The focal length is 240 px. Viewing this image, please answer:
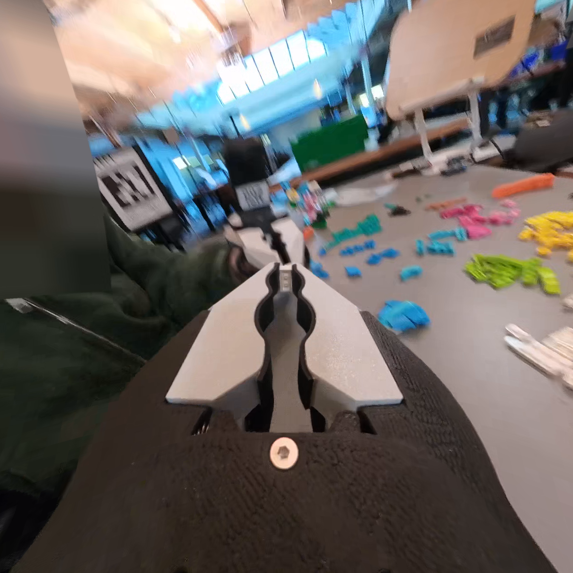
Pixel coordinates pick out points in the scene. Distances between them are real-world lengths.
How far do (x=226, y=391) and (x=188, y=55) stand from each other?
21.329 feet

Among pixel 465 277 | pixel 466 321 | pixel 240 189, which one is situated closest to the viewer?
pixel 466 321

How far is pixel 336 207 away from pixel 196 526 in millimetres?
673

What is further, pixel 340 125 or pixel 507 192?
pixel 340 125

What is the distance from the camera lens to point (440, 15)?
22.19 inches

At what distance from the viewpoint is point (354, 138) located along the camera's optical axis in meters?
0.909

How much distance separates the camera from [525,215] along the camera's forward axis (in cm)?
31.4

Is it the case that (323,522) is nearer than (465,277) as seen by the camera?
Yes

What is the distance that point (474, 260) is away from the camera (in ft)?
0.858

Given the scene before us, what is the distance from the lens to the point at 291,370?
8.86 inches

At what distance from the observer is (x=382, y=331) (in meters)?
0.086

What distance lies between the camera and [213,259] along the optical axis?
1.185 feet

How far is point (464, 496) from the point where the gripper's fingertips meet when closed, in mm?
125

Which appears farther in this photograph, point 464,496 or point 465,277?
point 465,277

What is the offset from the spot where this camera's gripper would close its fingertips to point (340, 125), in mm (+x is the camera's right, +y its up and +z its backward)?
(199, 579, -733)

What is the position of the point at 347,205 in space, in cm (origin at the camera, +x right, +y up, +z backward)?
(16.1, 21.5, -63.4)

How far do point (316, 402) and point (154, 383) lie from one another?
48mm

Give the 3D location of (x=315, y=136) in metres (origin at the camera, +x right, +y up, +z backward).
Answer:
(0.110, 0.567, -0.908)

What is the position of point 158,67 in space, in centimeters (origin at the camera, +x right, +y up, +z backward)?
(-239.7, 407.8, -448.5)

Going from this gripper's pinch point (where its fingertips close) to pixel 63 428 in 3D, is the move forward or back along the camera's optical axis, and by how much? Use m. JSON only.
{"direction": "forward", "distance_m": 0.097}

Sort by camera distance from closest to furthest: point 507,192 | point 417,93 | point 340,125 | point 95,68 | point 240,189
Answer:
point 240,189 → point 507,192 → point 417,93 → point 340,125 → point 95,68

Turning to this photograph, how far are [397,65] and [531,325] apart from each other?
2.745 ft

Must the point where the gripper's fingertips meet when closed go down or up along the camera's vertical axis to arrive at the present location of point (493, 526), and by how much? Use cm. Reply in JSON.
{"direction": "down", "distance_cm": 5.6}

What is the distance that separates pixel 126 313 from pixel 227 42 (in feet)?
20.810

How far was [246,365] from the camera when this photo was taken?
7.4 cm

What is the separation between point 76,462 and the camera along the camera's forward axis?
0.257 metres

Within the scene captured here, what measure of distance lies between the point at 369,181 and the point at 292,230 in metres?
0.653
